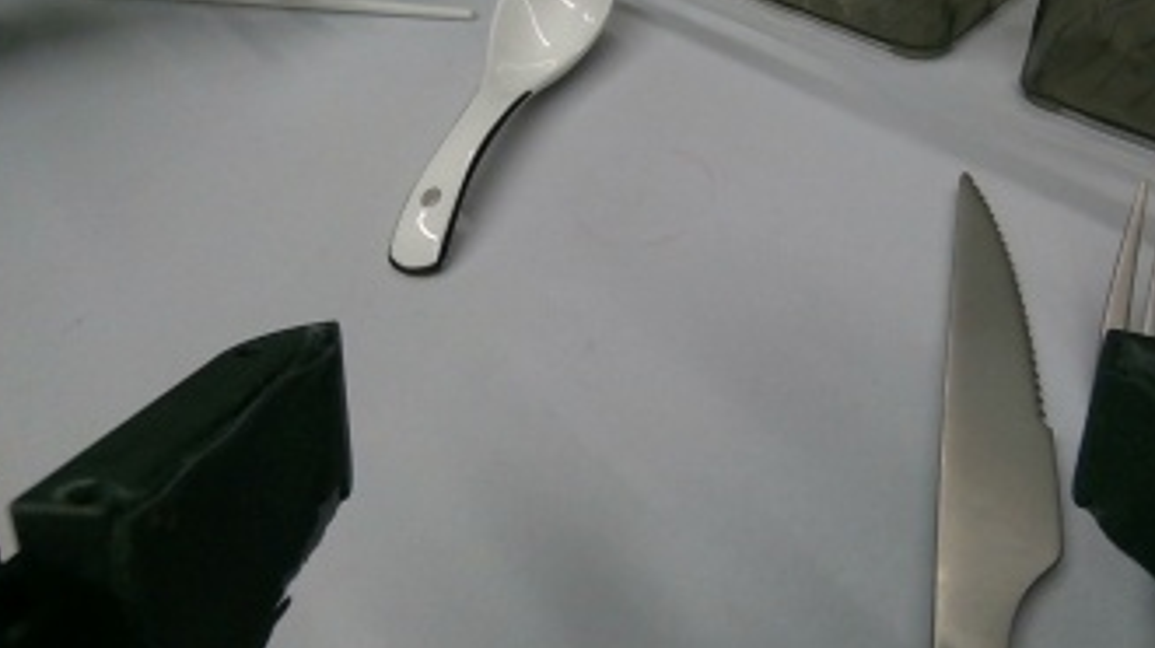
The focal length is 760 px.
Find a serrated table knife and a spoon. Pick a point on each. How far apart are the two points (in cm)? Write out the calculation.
Serrated table knife: pixel (995, 464), depth ≈ 14.2 cm
Spoon: pixel (554, 5), depth ≈ 25.5 cm
Difference across the image ≈ 15.9 cm
Depth difference = 25.5 − 14.2 = 11.3 cm
Straight-line distance = √(difference across the image² + depth difference²) = √(15.9² + 11.3²) = 19.5 cm
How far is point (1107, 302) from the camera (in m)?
0.163
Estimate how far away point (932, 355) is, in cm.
16.2
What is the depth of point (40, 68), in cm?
32.8
